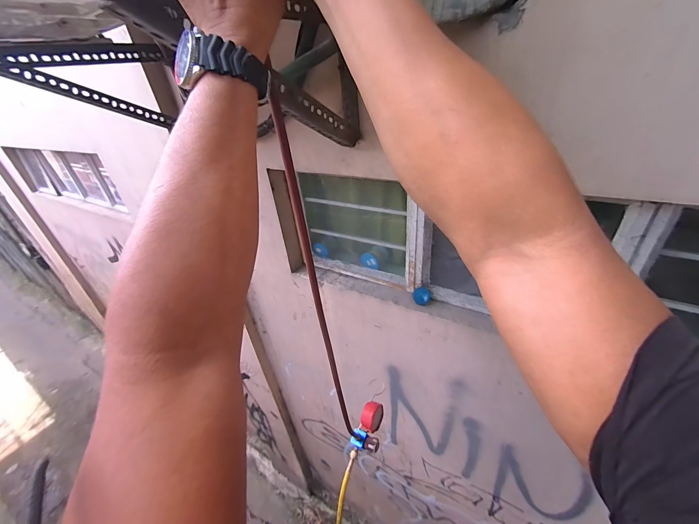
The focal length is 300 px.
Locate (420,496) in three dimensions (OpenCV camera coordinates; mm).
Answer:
(357, 1176, 1506)

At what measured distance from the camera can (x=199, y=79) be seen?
22.9 cm

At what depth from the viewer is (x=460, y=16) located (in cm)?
44.8

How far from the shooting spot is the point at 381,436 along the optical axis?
138.8 centimetres

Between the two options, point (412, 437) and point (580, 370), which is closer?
point (580, 370)

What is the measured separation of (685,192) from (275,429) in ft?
7.643

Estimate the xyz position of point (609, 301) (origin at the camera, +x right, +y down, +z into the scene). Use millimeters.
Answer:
(148, 23, 170)

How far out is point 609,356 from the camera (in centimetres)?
16.0

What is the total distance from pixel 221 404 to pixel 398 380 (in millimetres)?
991

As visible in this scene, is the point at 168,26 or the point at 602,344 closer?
the point at 602,344

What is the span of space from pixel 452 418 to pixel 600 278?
1.030m

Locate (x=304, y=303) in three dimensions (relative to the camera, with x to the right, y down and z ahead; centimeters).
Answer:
(-17.4, 16.1, 115.4)

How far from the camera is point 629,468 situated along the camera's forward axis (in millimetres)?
154

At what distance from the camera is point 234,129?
234mm

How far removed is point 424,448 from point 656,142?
1247 mm

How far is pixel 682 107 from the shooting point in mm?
409

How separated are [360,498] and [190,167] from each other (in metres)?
2.470

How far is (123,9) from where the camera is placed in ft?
0.968

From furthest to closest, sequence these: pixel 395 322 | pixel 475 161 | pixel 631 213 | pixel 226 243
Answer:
1. pixel 395 322
2. pixel 631 213
3. pixel 226 243
4. pixel 475 161

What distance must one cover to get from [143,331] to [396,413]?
1.219 meters

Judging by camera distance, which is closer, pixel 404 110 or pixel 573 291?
pixel 573 291

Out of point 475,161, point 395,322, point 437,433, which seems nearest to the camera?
point 475,161

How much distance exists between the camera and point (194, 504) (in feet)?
0.523
